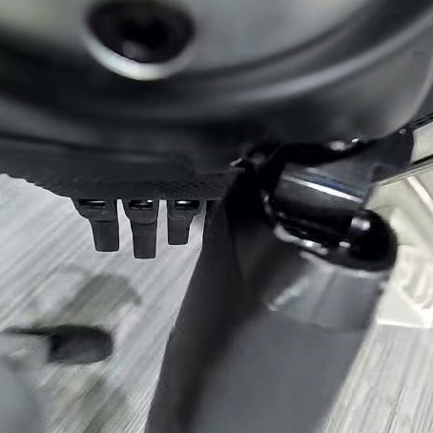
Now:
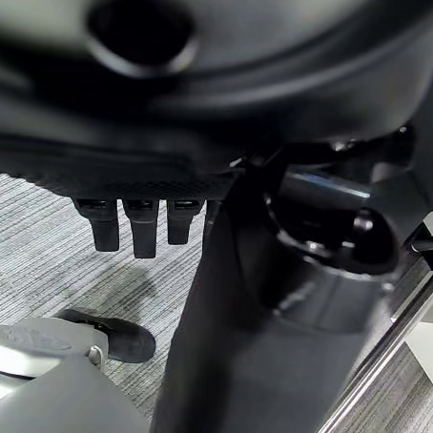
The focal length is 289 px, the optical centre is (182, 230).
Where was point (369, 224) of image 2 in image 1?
on the gripper
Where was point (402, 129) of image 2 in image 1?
on the gripper
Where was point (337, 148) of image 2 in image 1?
on the gripper
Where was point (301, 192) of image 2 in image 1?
on the gripper
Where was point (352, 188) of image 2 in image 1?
on the gripper
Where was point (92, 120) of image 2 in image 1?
on the gripper
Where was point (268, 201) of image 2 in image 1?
on the gripper
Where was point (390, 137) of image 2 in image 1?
on the gripper
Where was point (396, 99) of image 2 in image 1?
on the gripper
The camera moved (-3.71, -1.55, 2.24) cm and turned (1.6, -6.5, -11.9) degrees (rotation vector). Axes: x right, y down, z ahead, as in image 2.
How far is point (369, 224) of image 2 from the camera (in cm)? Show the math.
Match in image 1: it moves with the camera, so can't triangulate
Depth ≈ 6.8 cm
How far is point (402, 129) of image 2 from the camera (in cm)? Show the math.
Match in image 1: it moves with the camera, so can't triangulate
Depth ≈ 6.2 cm
